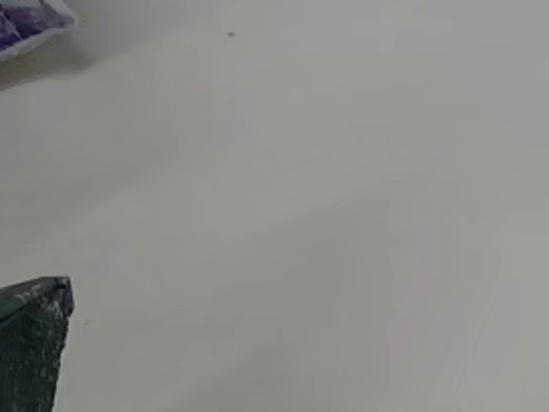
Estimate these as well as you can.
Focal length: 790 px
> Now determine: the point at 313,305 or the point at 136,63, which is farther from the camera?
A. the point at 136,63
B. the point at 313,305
A.
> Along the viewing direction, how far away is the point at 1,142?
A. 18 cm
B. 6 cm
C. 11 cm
A.
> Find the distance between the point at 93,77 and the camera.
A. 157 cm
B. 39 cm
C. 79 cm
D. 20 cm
D.
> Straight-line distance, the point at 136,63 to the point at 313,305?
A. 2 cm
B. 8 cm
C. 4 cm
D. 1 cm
B.
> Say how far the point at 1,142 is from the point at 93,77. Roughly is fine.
3 cm.
